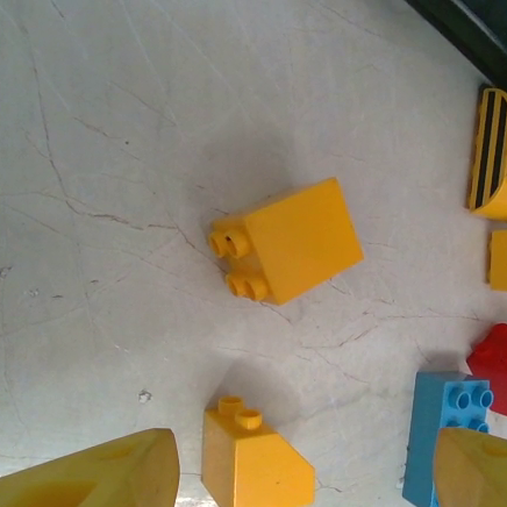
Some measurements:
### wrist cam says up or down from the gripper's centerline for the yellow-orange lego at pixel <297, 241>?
Direction: up.

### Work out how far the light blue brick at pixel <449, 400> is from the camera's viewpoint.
About 211 mm.

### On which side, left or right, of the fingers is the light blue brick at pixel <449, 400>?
Right, judging by the image.

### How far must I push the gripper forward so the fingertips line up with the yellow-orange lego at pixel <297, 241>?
I'd say 74 mm.

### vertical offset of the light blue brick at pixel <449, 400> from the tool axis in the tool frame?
Shift 70 mm down.

